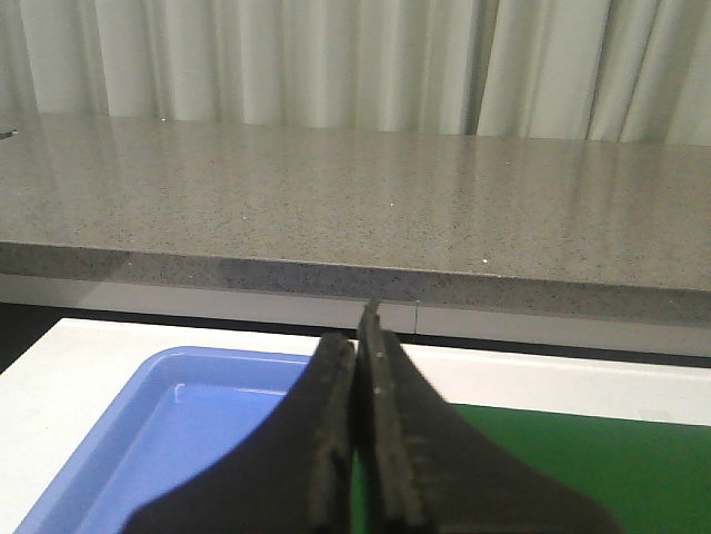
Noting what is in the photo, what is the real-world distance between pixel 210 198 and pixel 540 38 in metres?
0.705

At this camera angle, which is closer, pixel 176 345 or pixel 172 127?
pixel 176 345

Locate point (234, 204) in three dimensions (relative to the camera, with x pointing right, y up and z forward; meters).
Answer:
(-0.167, 0.052, 0.749)

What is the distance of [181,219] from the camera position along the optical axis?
692 mm

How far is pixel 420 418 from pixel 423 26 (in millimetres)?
1096

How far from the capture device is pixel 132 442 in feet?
1.555

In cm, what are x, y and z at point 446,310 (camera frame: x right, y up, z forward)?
(9.9, -7.6, 60.5)

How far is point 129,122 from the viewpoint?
116.3cm

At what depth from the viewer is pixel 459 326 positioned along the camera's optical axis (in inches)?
24.16

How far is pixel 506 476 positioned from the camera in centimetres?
6.4

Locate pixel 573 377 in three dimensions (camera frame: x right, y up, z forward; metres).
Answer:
(0.228, -0.142, 0.575)

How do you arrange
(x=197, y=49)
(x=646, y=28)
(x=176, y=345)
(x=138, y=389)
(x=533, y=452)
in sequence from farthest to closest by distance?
(x=197, y=49)
(x=646, y=28)
(x=176, y=345)
(x=138, y=389)
(x=533, y=452)

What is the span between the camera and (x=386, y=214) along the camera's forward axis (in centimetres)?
72.9

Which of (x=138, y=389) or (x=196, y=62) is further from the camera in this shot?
(x=196, y=62)

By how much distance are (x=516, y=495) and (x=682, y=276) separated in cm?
60.6

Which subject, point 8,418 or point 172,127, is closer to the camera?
point 8,418

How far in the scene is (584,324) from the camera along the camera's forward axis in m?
0.590

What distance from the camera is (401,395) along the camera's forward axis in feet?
0.279

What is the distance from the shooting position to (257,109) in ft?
3.821

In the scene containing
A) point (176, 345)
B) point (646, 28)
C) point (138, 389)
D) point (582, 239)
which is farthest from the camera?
point (646, 28)

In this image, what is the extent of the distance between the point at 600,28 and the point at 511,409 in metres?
0.857

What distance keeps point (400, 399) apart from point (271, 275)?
1.748 feet

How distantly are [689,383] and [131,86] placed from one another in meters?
1.140
